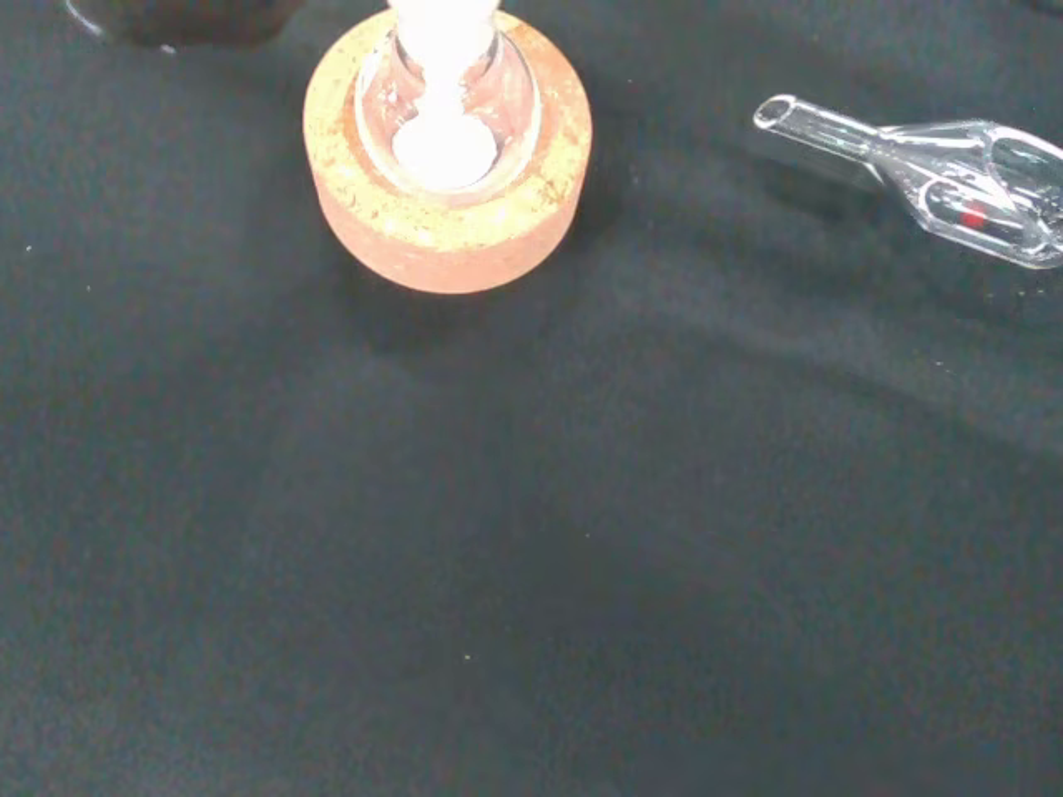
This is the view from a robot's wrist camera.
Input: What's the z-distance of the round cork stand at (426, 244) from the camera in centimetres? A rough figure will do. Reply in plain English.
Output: The estimated depth of the round cork stand at (426, 244) from the camera is 27 centimeters.
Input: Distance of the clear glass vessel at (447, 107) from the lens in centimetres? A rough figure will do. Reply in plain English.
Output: The distance from the camera to the clear glass vessel at (447, 107) is 26 centimeters.
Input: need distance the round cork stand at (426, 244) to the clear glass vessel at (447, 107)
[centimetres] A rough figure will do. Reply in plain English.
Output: The real-world distance between the round cork stand at (426, 244) and the clear glass vessel at (447, 107) is approximately 4 centimeters.
